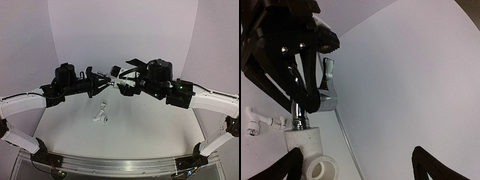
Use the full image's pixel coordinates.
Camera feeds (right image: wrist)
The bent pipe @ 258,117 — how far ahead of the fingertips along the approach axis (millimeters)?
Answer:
~177 millimeters
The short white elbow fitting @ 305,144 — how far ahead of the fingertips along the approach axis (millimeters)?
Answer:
~5 millimeters
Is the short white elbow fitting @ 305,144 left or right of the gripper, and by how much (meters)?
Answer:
Left: 0.047 meters
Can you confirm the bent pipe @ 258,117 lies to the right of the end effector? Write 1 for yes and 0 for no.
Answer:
0
